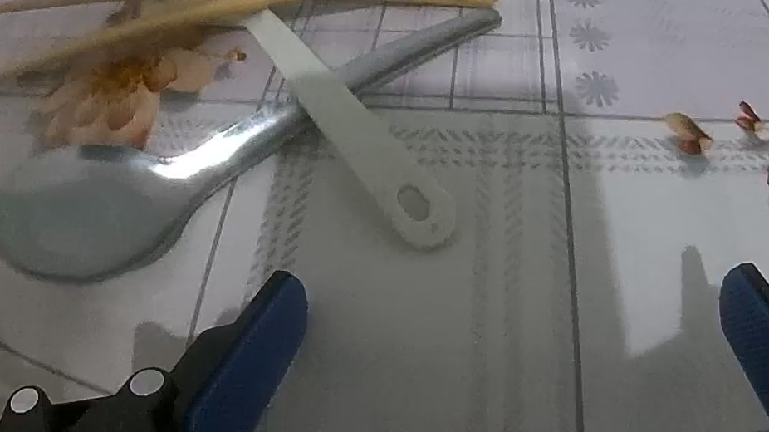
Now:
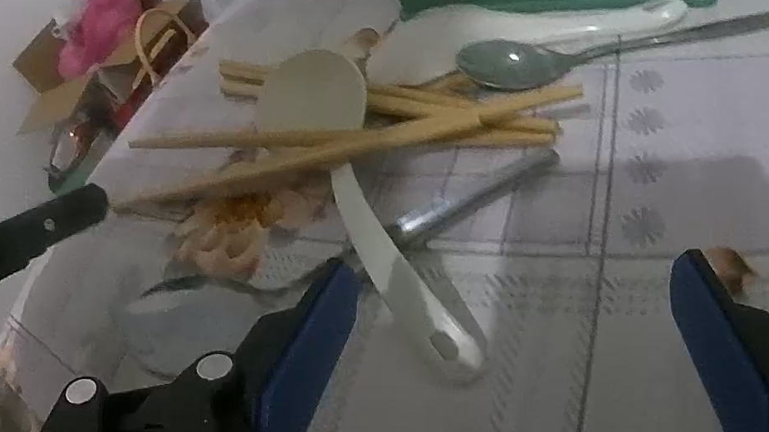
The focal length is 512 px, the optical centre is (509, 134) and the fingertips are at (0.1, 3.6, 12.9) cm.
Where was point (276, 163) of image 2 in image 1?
[172, 14]
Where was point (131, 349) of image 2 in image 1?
[0, 243]
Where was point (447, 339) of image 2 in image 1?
[417, 195]
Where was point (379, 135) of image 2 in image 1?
out of view
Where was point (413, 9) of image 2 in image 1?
out of view
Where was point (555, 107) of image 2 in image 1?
out of view
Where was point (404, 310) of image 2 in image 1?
[368, 161]
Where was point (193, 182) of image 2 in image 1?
[65, 46]
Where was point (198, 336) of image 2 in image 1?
[88, 217]
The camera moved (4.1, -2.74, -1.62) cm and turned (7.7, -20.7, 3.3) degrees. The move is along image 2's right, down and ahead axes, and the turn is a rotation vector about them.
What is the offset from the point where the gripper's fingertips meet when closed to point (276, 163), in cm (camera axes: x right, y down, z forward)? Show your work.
Match in image 1: (172, 14)
Lens distortion: too large to triangulate
Depth by eye ≈ 20.7 cm
Right of the camera ≈ -10.2 cm
Down from the camera ≈ 1.2 cm
From the fingertips = (right, down, depth) − fingertips = (-10.2, 1.2, 20.7) − (0.1, 3.6, 12.9) = (-10.3, -2.4, 7.8) cm
Would closing now pinch that exact spot? no
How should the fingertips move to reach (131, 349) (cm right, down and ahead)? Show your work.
Match in image 1: (0, 243)
Lens distortion: too large to triangulate
Depth by eye ≈ 12.6 cm
Right of the camera ≈ -12.7 cm
Down from the camera ≈ 7.2 cm
From the fingertips = (right, down, depth) − fingertips = (-12.7, 7.2, 12.6) − (0.1, 3.6, 12.9) = (-12.8, 3.6, -0.3) cm
Would closing now pinch that exact spot? no
